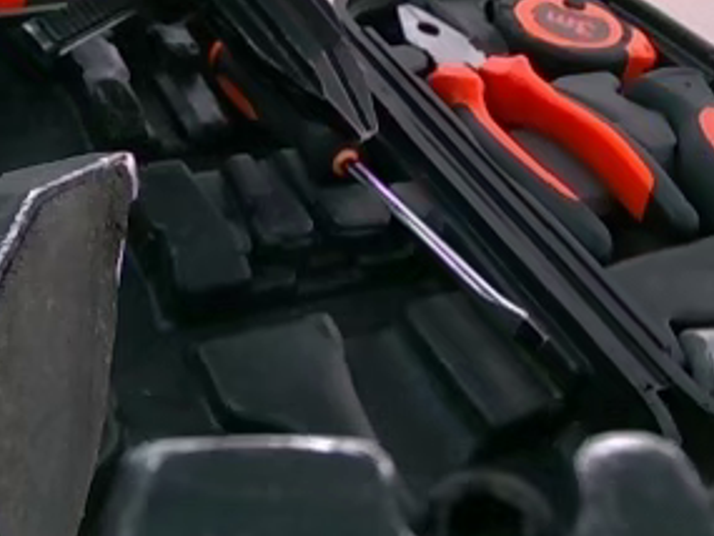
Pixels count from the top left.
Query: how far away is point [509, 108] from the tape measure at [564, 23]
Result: approximately 0.071m
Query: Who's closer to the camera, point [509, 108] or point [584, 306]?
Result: point [584, 306]
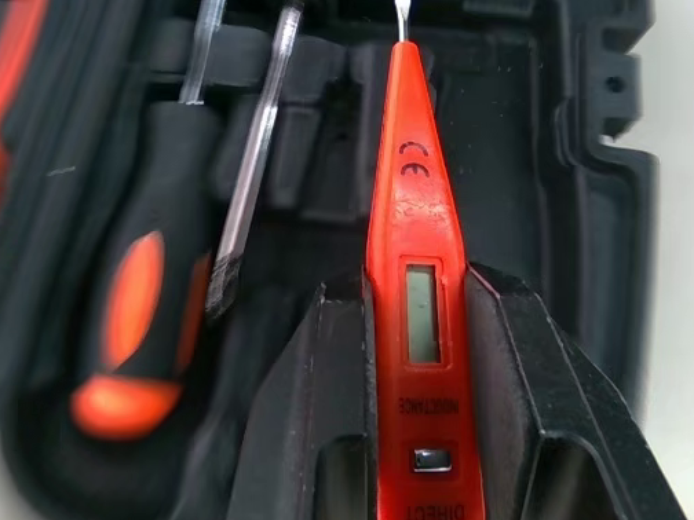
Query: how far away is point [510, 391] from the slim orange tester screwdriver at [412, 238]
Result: approximately 0.034m
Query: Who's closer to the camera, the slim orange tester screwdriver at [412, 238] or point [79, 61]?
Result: the slim orange tester screwdriver at [412, 238]
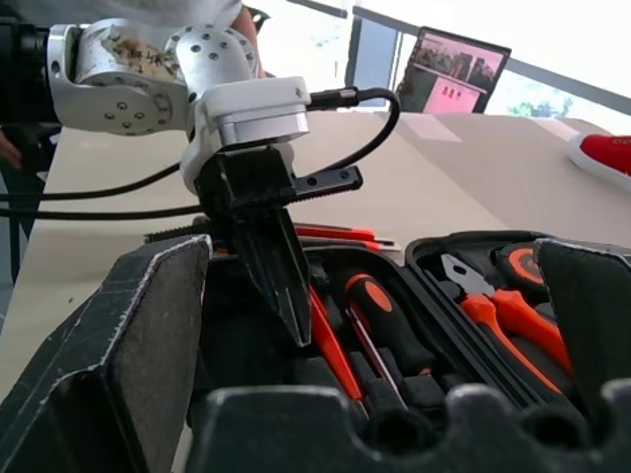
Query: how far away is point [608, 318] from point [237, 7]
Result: approximately 0.961m
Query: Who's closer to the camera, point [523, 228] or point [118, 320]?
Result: point [118, 320]
